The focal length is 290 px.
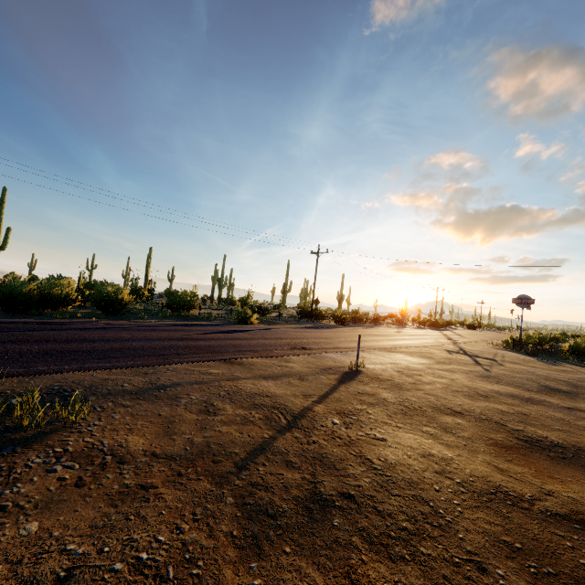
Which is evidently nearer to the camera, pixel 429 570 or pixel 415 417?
pixel 429 570

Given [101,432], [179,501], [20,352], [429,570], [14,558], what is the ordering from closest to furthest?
[14,558], [429,570], [179,501], [101,432], [20,352]

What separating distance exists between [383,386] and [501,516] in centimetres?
458

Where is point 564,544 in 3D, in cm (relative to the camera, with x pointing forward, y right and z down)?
(288, 268, 248)

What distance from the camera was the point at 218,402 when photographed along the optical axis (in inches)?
201

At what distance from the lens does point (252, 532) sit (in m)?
2.47

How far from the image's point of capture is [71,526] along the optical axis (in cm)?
231

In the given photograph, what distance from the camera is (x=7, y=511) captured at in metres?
2.39

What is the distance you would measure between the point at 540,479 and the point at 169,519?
4.83m

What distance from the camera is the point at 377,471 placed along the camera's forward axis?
11.9 ft

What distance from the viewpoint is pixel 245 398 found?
18.0 feet

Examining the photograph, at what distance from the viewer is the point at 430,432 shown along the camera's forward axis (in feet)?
16.8

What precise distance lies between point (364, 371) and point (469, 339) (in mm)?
26712

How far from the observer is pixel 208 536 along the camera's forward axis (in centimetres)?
236

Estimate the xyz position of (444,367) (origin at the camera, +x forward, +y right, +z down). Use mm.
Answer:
(11750, 6114, 3029)

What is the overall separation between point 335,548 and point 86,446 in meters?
2.88

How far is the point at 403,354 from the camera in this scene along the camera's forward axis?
14.3 meters

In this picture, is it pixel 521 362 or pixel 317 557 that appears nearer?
pixel 317 557

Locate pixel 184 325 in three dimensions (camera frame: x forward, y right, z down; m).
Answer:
(15.29, -5.66, 1.74)

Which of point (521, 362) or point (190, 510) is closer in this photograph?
point (190, 510)

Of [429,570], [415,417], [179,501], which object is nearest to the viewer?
[429,570]

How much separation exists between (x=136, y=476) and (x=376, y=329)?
2954cm

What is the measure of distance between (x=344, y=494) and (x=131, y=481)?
85.9 inches
